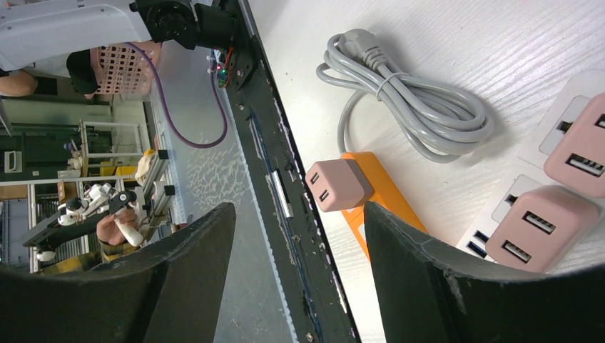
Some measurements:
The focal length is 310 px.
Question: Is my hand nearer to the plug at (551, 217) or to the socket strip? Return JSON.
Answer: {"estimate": "plug"}

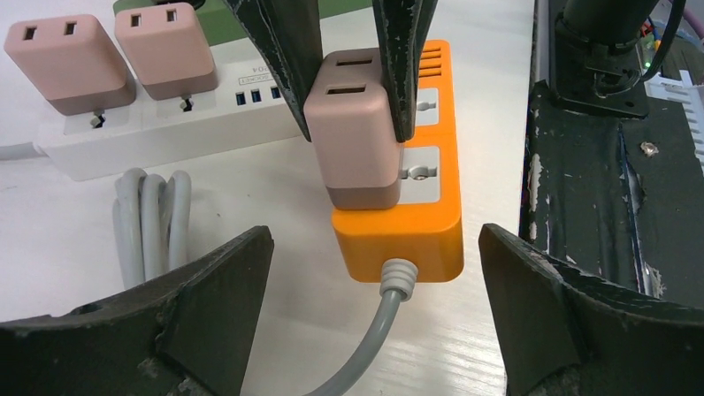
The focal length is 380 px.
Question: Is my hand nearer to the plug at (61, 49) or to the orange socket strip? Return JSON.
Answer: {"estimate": "orange socket strip"}

